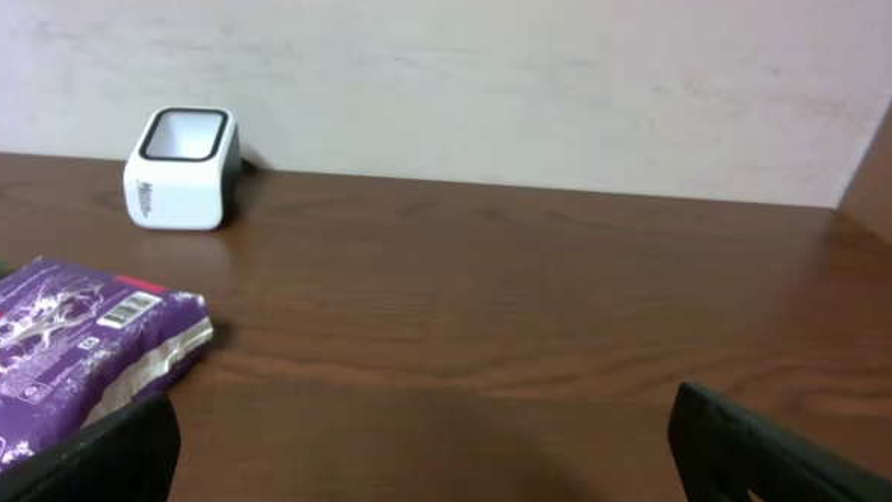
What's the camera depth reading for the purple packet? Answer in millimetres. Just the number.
254

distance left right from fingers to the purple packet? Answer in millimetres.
left 180

